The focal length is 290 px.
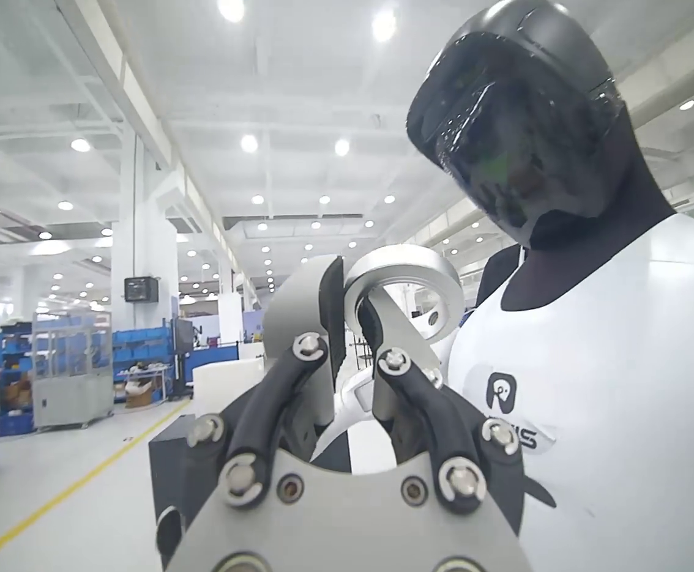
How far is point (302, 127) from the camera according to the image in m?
5.106

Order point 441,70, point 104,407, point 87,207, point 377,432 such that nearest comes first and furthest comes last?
point 441,70 < point 377,432 < point 104,407 < point 87,207

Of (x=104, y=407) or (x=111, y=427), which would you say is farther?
(x=104, y=407)

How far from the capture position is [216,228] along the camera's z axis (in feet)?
24.394

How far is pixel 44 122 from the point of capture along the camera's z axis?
4163 mm

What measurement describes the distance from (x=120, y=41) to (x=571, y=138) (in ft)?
18.160

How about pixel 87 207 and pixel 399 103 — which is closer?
pixel 399 103

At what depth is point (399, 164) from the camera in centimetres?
618.4

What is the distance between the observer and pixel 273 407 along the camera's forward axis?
75 millimetres

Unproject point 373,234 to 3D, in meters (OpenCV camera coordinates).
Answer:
(0.790, -1.519, 8.660)

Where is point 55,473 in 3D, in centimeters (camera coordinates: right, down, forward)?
(-313.0, 200.5, 288.2)

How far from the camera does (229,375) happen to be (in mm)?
1204

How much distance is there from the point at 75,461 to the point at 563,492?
488.1 cm

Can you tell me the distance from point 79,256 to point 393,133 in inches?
292.15

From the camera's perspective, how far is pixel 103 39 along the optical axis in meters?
3.204

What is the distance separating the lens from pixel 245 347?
22.273ft

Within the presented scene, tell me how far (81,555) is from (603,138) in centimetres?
296.6

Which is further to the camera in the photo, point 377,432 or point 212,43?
point 212,43

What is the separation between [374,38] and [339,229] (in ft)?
16.042

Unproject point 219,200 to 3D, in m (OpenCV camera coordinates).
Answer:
(-3.011, -2.007, 6.873)

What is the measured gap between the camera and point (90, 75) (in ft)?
12.131

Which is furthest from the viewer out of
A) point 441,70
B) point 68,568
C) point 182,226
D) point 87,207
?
point 182,226

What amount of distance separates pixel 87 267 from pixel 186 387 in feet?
12.158
